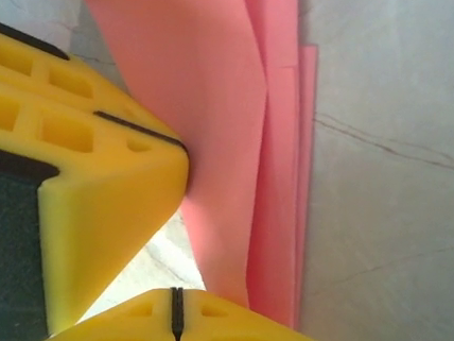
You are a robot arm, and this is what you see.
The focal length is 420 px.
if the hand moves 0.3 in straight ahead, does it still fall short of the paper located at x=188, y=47 Yep
